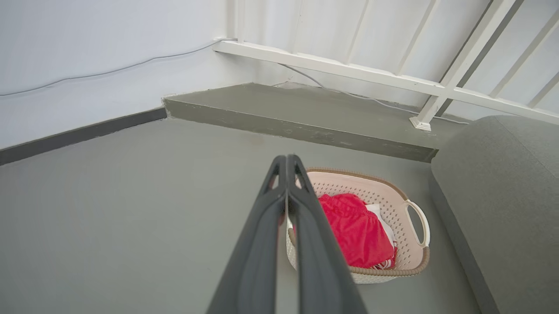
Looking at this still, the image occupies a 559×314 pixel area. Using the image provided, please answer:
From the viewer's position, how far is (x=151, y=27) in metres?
0.585

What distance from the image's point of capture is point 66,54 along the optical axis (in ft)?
1.653

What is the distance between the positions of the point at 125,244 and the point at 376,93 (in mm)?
1090

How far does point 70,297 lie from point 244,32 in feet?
2.718

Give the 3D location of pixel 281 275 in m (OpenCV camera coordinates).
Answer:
(0.005, 0.269, 0.449)

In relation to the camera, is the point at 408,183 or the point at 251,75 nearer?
the point at 408,183

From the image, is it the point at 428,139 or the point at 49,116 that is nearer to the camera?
the point at 49,116

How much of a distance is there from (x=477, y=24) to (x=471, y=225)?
28.02 inches

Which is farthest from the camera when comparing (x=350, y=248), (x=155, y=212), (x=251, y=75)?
(x=251, y=75)

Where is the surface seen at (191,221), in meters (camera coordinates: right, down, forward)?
(-0.218, 0.179, 0.525)

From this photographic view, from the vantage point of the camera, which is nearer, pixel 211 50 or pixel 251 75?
pixel 211 50

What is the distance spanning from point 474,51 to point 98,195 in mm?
1224

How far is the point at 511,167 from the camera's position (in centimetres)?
42.6

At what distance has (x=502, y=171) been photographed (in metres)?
0.439

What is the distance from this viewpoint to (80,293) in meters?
0.382

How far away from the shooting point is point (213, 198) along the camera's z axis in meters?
0.582

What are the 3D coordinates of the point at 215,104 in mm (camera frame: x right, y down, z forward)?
(-231, -167, 776)

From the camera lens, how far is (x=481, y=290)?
16.89 inches

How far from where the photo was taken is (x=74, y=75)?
54.1 cm

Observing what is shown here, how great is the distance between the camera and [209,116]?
78.0 centimetres

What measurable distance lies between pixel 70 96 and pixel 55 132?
12.9 cm

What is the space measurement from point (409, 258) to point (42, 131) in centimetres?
99.6

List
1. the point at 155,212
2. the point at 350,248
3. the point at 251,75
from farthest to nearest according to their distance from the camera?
the point at 251,75
the point at 155,212
the point at 350,248
